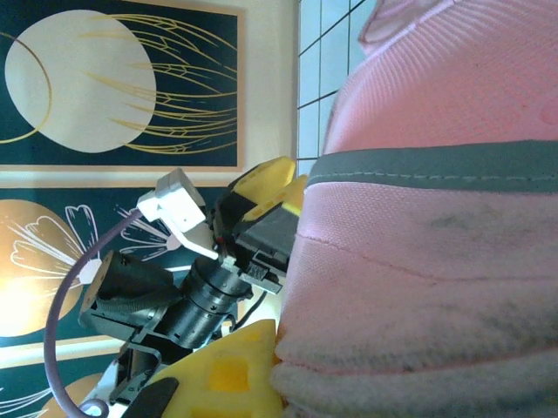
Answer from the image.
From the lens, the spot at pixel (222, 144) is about 0.723m away.
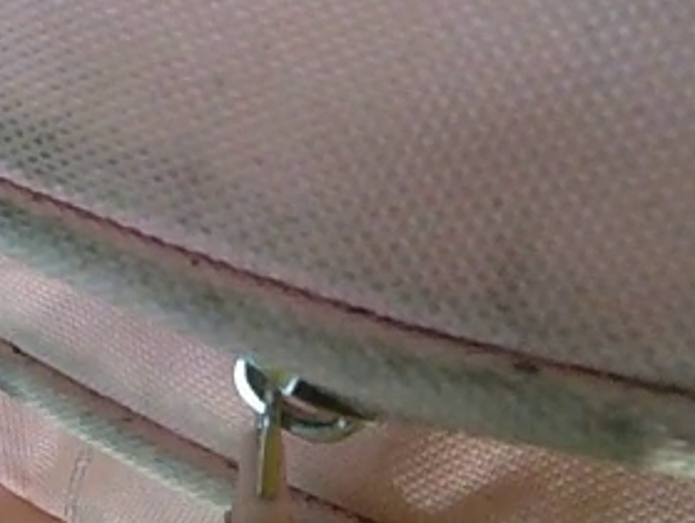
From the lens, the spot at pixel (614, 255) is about 0.071m away.
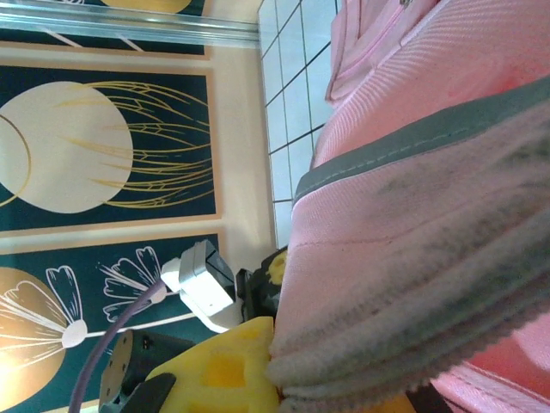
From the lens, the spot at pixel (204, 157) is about 0.743m away.
